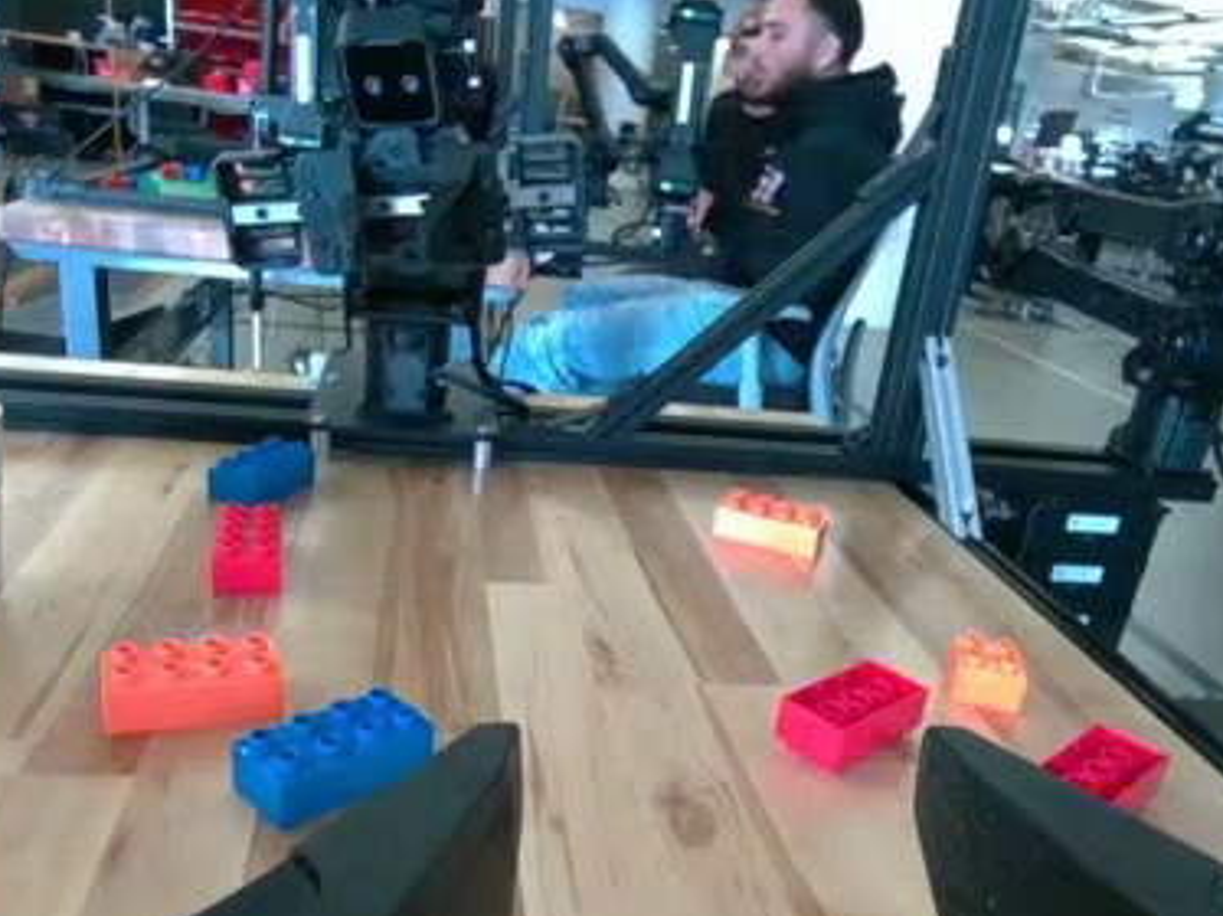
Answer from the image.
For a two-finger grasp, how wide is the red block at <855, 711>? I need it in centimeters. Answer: 3.4
